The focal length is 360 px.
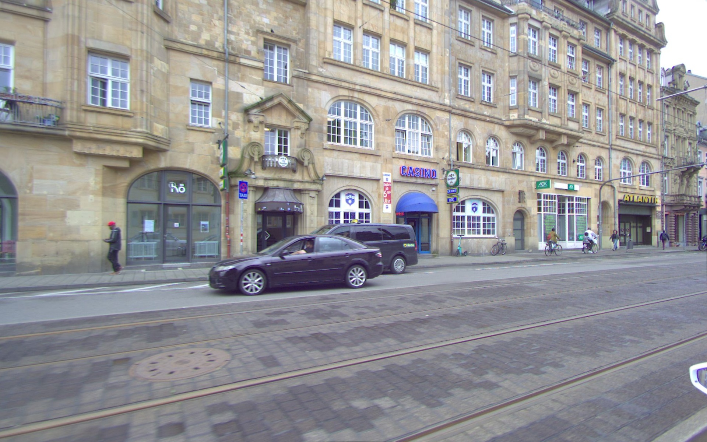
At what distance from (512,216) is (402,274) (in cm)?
1628

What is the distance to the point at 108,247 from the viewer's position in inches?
514

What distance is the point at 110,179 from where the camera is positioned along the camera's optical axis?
43.2ft

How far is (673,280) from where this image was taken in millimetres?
9648

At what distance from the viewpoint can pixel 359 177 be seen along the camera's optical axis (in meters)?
18.7

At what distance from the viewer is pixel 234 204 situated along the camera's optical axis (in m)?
15.2

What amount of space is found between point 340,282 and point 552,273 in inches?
262

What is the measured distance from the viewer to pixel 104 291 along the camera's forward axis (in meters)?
8.69

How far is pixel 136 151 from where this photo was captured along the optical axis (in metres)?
13.1

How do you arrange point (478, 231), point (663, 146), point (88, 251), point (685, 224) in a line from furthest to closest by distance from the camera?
point (685, 224) > point (663, 146) > point (478, 231) > point (88, 251)

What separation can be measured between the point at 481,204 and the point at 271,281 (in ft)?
62.0

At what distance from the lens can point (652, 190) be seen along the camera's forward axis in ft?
115

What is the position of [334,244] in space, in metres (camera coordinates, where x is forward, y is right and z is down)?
(10.88, -0.64, 0.58)

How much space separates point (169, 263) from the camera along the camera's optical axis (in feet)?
46.2

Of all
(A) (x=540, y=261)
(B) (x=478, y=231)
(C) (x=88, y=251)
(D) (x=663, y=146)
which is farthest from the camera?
(D) (x=663, y=146)

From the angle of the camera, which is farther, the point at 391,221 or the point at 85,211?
the point at 391,221

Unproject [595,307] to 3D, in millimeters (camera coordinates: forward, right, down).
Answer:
(6397, 4217, 1420)

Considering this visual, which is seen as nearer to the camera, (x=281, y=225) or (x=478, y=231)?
(x=281, y=225)

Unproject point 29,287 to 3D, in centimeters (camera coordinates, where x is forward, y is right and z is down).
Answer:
(954, -861, 162)

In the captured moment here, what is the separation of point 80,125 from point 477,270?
1445 centimetres

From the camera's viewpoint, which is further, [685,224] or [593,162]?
[685,224]

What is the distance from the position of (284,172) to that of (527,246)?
1813cm

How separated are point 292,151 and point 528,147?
1779cm
